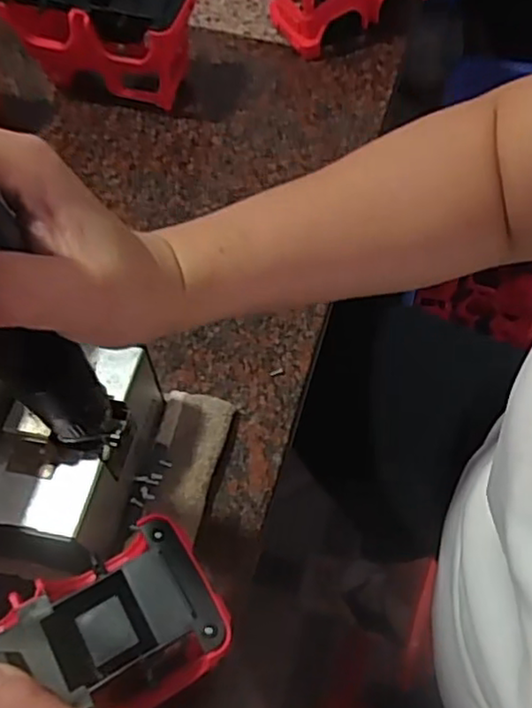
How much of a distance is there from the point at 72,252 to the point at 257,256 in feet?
0.291

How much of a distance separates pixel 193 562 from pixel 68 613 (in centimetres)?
6.4

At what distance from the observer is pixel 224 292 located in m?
0.288

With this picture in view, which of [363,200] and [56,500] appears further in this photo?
[56,500]

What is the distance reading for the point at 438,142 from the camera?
32.9 centimetres

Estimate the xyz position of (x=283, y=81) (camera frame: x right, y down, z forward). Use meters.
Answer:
(0.020, -0.266, 0.674)

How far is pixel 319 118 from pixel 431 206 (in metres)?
0.364

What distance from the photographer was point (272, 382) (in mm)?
489

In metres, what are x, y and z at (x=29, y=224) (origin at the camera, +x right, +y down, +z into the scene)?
(-0.076, -0.041, 0.228)

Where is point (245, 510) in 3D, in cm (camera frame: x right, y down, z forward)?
(-1.3, 10.5, 43.6)

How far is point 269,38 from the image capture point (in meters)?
0.708

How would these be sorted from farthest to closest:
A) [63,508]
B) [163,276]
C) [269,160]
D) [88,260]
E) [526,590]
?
[269,160]
[63,508]
[163,276]
[88,260]
[526,590]

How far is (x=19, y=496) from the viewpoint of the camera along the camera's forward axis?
0.362 metres

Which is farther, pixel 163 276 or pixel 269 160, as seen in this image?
pixel 269 160

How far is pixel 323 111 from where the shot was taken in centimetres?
65.0

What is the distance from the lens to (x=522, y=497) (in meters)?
0.218

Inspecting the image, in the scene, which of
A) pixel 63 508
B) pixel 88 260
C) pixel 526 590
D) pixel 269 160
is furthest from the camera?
pixel 269 160

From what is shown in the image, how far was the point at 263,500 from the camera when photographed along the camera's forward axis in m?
0.441

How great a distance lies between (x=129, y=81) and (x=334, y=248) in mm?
399

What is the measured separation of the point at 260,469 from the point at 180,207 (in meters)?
0.252

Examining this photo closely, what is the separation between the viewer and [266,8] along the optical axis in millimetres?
736

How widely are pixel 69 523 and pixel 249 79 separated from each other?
48.6 cm

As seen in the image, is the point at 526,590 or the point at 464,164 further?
the point at 464,164
